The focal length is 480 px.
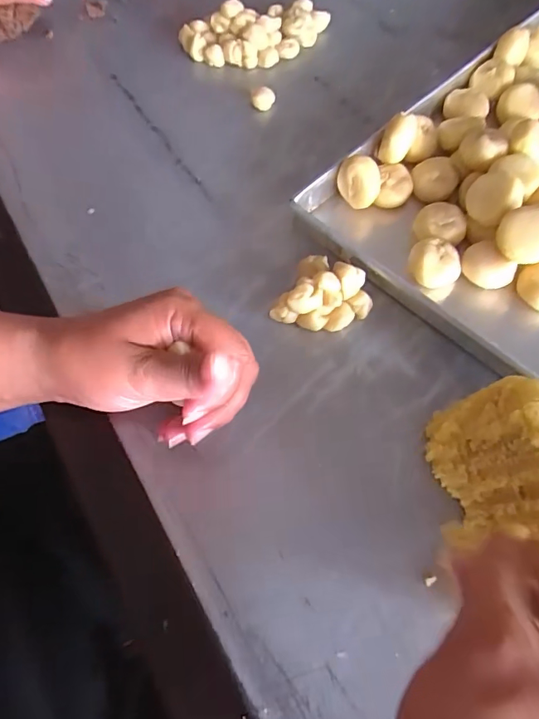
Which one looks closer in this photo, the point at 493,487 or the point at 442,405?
the point at 493,487

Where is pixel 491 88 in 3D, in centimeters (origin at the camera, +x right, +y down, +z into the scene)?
(20.8, -25.3, 44.7)

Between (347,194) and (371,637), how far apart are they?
31.7cm

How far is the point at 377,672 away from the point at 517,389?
0.169 meters

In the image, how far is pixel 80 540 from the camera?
36.6 centimetres

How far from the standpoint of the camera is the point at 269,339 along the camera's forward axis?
349mm

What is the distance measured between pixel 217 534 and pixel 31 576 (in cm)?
16.7

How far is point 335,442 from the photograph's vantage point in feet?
1.030

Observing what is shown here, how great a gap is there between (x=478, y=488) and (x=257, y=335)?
17.5cm

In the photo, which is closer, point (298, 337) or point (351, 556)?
point (351, 556)

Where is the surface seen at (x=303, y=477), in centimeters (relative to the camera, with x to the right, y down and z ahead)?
(2.1, 7.5, 30.3)

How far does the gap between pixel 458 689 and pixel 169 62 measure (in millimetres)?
588

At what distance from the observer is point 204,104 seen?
479 mm

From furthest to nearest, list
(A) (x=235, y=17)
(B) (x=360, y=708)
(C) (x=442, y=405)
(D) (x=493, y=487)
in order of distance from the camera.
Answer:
(A) (x=235, y=17), (C) (x=442, y=405), (D) (x=493, y=487), (B) (x=360, y=708)

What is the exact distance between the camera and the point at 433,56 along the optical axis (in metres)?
0.517

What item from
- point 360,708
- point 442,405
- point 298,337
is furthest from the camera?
point 298,337

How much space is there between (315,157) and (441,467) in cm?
30.8

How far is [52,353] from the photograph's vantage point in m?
0.255

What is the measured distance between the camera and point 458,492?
0.950 ft

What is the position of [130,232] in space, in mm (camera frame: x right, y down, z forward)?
(-116, -106, 400)

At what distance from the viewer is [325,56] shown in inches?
20.37

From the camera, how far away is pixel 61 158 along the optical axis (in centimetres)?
44.4
